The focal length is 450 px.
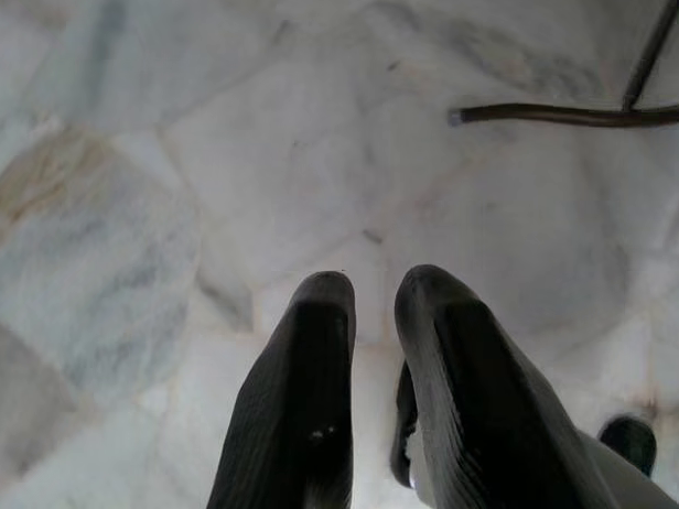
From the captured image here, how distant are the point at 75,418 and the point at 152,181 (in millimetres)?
381

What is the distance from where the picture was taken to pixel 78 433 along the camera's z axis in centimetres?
66.8

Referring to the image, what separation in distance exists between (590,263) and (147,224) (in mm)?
684

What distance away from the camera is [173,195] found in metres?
0.718

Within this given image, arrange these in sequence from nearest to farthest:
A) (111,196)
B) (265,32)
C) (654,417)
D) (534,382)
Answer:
1. (534,382)
2. (654,417)
3. (111,196)
4. (265,32)

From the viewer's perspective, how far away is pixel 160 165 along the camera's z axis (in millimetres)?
741

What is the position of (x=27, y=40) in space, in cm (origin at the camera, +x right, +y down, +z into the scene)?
(-58.8, -40.4, 84.1)

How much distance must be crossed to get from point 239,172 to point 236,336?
0.262 m

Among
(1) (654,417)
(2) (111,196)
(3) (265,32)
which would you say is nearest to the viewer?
(1) (654,417)

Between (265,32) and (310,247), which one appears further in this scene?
(265,32)

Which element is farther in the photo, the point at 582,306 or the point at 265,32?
the point at 265,32

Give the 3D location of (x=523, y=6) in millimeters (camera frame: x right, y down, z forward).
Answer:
(342, -464, 819)

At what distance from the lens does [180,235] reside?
2.294 ft

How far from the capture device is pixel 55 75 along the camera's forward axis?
82.5 cm

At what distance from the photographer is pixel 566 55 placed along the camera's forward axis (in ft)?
2.624

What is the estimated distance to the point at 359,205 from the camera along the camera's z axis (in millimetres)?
691

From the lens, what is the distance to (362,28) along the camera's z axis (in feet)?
2.672

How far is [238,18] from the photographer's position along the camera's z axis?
831mm

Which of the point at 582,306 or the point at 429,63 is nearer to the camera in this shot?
the point at 582,306

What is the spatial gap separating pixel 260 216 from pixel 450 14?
51.9 centimetres

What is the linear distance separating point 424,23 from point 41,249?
76.4 centimetres

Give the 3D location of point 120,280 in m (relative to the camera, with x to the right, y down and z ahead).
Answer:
(-0.339, 0.040, 0.693)

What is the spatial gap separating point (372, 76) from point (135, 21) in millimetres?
463
